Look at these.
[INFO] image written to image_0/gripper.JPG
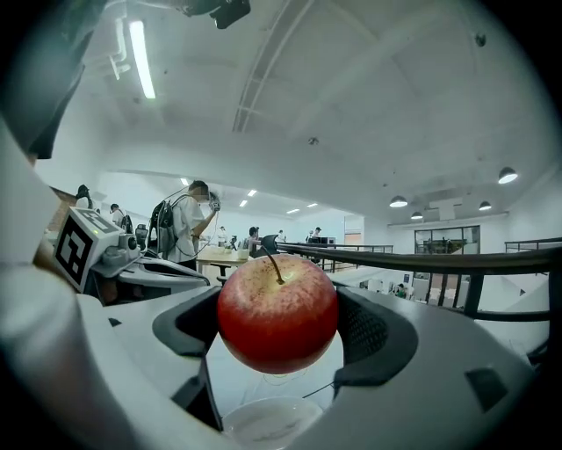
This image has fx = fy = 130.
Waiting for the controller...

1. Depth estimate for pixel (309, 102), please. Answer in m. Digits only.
1.92
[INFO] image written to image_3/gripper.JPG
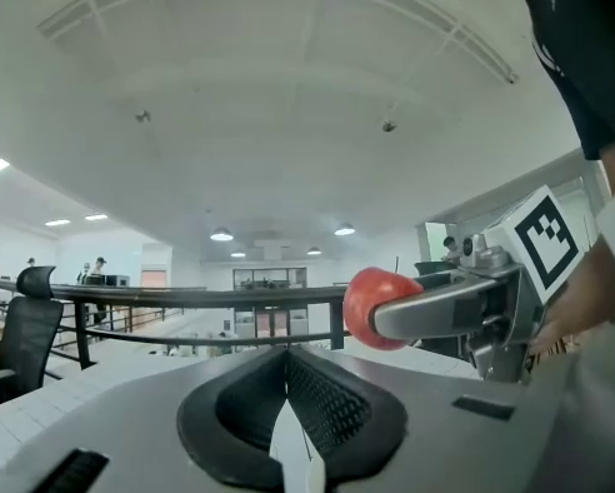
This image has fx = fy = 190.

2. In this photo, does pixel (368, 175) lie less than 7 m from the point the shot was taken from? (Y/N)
Y.
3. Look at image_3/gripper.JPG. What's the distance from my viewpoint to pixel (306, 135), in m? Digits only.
2.76
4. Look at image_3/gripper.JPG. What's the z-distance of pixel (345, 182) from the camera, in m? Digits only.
3.66
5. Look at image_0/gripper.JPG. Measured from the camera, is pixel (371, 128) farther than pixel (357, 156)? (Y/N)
N.
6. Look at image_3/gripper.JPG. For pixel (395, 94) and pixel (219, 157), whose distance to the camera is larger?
pixel (219, 157)
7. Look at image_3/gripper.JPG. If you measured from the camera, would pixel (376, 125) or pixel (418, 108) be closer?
pixel (418, 108)
